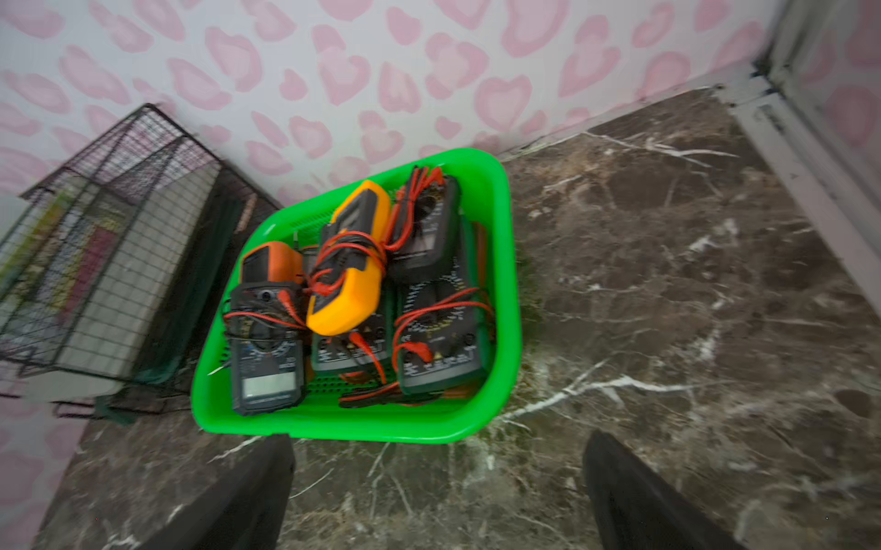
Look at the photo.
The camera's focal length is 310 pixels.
range to the black multimeter at (454, 331) from gripper tips = 0.16 m.
the orange meter at (350, 266) offset left or right = 0.07 m left.
gripper tip distance to the green basket at (445, 420) = 0.13 m.
gripper advance to level with the orange meter at (350, 266) = 0.16 m.
